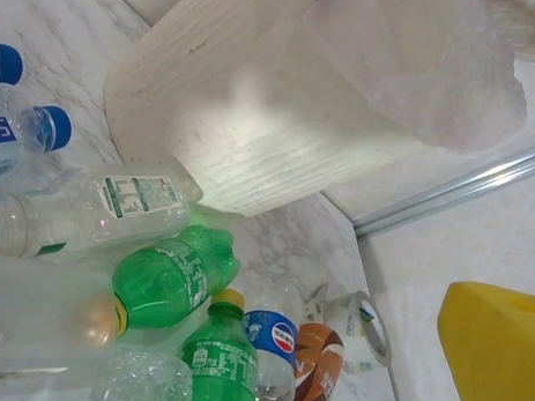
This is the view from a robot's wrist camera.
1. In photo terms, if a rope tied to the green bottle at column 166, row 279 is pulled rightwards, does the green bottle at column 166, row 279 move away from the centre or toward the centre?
Toward the centre
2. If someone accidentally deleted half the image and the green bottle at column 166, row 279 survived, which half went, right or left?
Right
